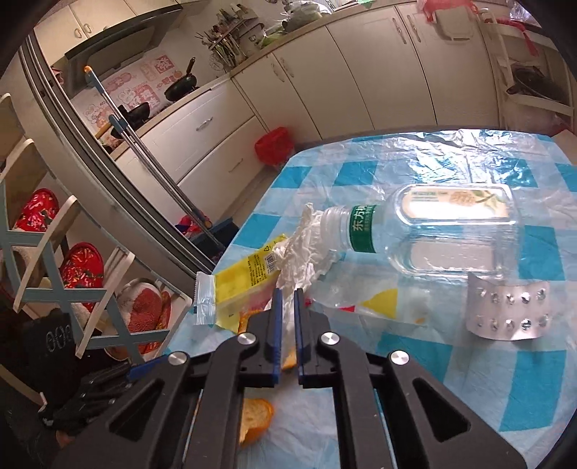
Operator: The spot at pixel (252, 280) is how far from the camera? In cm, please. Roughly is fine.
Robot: 24 centimetres
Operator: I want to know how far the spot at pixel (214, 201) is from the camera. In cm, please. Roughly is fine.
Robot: 123 centimetres
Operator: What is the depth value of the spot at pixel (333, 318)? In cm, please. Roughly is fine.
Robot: 17 centimetres
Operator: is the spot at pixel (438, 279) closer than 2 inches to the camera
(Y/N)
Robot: N
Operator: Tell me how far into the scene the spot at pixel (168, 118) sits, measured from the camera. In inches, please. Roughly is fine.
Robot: 37 inches
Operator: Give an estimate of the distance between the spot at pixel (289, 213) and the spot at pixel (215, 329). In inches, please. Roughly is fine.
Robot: 7 inches
